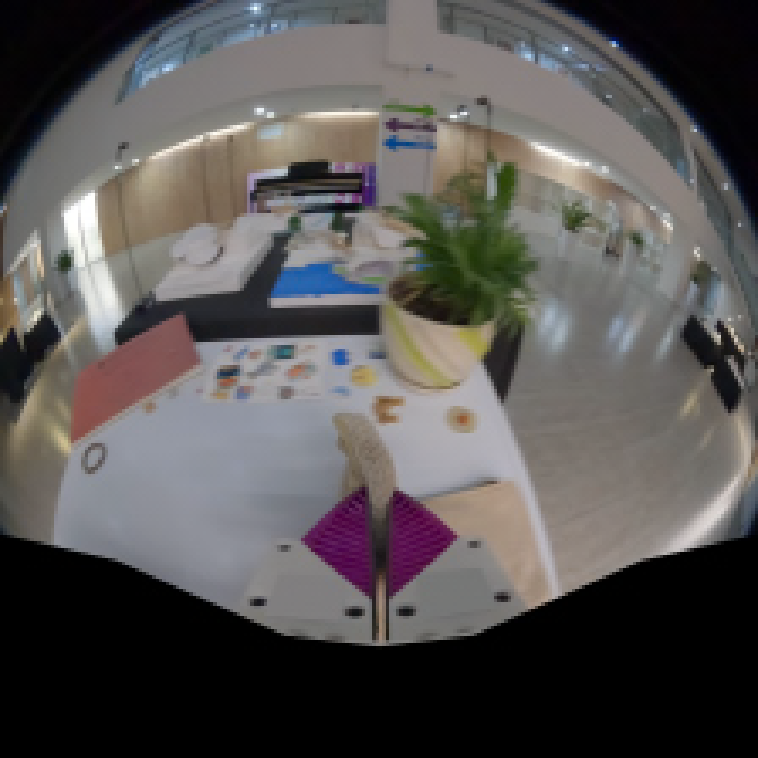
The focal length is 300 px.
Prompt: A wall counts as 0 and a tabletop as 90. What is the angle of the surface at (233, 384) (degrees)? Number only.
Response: 89

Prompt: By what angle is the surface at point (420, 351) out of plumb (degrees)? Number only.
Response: 3

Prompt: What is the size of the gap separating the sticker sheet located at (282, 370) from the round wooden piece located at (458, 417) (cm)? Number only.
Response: 20.1

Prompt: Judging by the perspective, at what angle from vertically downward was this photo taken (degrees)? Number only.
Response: 46

